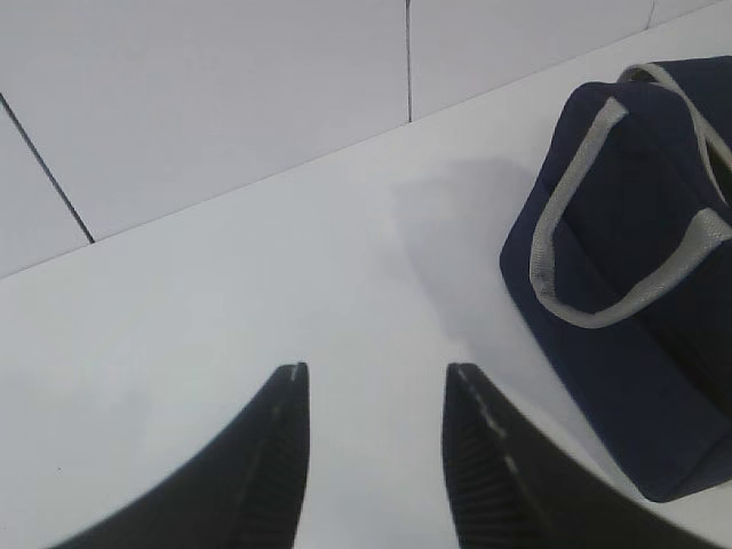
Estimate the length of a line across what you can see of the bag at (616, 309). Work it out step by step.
Real span ~ 25.7 cm
Opposite edges: (616, 84), (616, 459)
Apparent span = 459 - 84 = 375 px
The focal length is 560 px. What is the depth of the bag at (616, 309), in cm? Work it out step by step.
Distance from the camera = focal length * real span / apparent span = 560 * 25.7 / 375 = 38.4 cm
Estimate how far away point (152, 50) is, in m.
0.502
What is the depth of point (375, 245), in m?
0.578
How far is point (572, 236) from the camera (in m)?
0.397
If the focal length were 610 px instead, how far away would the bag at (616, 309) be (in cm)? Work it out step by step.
Distance from the camera = focal length * real span / apparent span = 610 * 25.7 / 375 = 41.8 cm
